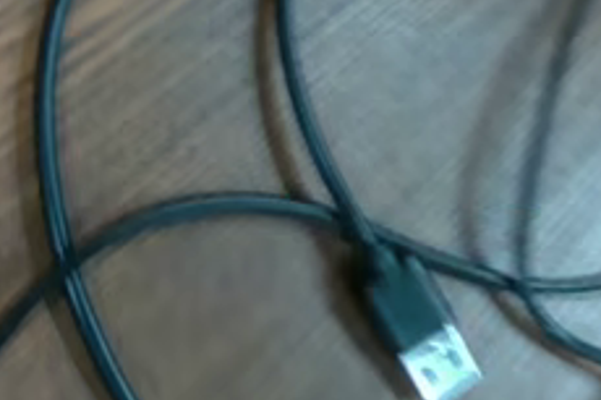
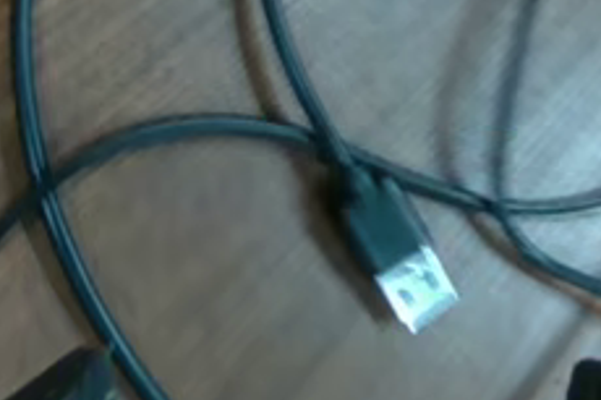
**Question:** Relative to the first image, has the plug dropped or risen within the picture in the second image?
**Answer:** risen

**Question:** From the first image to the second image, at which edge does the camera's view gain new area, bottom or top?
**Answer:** bottom

